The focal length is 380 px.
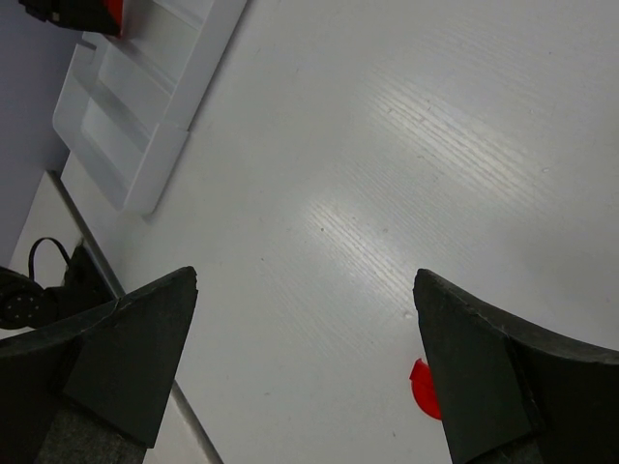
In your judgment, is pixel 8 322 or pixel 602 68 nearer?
pixel 602 68

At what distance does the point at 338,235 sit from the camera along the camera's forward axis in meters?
0.346

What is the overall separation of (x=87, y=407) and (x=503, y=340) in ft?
0.296

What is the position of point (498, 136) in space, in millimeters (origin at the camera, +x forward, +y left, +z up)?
(274, -132, 68)

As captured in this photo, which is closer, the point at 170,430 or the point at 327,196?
the point at 327,196

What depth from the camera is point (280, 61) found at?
0.392 meters

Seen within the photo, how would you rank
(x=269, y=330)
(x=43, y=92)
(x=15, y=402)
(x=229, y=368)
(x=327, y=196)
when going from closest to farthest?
(x=15, y=402) → (x=327, y=196) → (x=269, y=330) → (x=229, y=368) → (x=43, y=92)

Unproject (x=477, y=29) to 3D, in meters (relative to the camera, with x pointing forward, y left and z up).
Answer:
(0.285, -0.121, 0.152)

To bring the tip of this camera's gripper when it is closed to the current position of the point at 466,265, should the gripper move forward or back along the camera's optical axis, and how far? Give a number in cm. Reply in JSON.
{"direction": "forward", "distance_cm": 13.4}

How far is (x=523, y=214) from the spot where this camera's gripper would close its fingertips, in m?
0.190

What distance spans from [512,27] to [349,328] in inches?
10.49

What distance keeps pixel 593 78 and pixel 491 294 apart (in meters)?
0.157

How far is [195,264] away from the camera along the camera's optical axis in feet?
1.492

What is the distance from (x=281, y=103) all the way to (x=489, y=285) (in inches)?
10.25

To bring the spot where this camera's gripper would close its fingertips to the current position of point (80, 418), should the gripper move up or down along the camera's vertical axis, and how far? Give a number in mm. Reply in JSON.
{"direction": "down", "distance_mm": 21}

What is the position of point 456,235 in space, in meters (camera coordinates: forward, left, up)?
(0.288, -0.105, -0.004)

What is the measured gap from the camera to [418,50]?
0.310 m

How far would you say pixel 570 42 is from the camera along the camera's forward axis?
0.251 meters

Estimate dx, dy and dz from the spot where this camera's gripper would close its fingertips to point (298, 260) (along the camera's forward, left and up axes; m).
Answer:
(0.221, 0.013, -0.011)

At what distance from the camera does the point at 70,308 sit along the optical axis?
51.9 cm

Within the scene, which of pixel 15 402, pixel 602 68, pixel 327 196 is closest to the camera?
pixel 15 402

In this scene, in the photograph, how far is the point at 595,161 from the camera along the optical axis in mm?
242

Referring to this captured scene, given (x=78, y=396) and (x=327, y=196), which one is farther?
(x=327, y=196)

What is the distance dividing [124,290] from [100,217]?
132mm

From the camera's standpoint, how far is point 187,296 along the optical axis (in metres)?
0.141

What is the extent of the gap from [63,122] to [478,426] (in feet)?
2.327

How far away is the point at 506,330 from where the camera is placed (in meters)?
0.086
